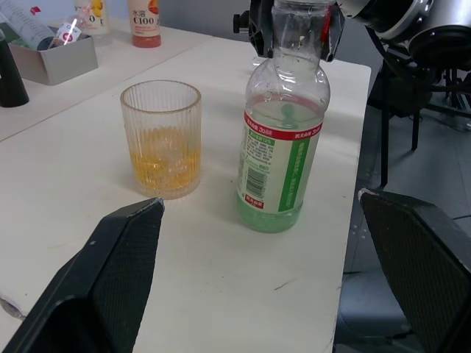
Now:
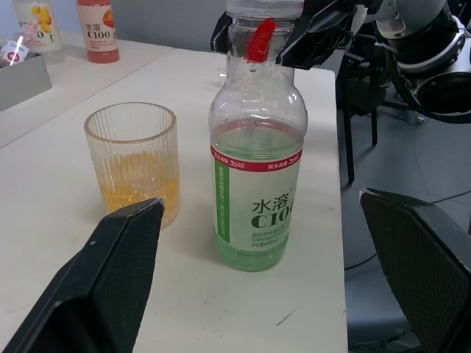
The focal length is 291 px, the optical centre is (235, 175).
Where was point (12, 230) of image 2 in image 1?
[55, 185]
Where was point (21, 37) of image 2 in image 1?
[75, 19]
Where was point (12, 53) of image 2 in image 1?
[67, 34]
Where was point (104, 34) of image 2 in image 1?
[148, 20]
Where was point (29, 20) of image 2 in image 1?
[83, 4]
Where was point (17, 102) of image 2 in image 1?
[67, 78]
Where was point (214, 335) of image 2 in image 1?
[215, 291]
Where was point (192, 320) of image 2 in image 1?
[197, 275]
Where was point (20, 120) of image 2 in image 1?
[69, 94]
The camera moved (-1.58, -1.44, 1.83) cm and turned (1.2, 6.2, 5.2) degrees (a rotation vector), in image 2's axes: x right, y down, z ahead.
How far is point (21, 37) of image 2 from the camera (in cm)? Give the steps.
Same point in image 1: (75, 19)
Lens distortion: small
Corrected for the turn = (75, 19) rotated by (-1.2, -6.2, -5.2) degrees = (19, 33)
Shift in y = 33 - 37 = -4 px, too small to triangulate
Estimated depth ≈ 43.3 cm
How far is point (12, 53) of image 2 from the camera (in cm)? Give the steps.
Same point in image 1: (67, 34)
Lens distortion: small
Corrected for the turn = (67, 34) rotated by (-1.2, -6.2, -5.2) degrees = (11, 49)
Shift in y = 49 - 53 = -4 px, too small to triangulate
Estimated depth ≈ 41.9 cm
